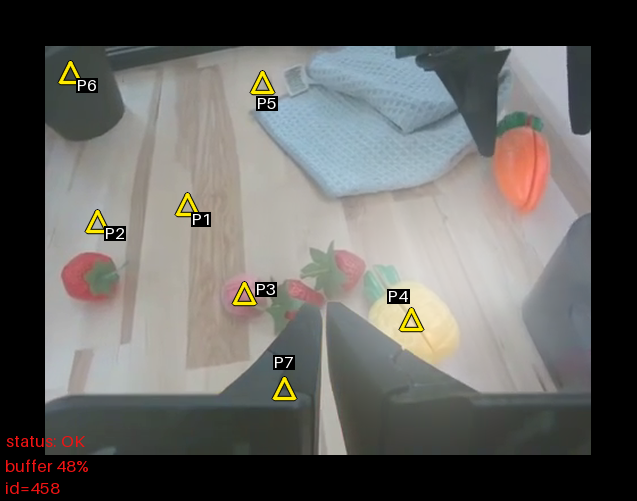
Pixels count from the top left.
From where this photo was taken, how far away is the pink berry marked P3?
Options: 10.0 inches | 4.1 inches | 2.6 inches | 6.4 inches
10.0 inches
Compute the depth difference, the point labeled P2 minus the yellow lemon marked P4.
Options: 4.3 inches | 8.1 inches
4.3 inches
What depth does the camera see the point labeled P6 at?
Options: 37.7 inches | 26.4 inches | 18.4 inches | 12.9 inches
12.9 inches
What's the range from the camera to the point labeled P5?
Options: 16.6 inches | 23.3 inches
16.6 inches
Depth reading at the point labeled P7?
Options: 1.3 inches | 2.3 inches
2.3 inches
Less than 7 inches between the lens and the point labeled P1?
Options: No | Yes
No
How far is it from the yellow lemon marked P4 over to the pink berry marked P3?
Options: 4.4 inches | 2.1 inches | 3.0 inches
4.4 inches
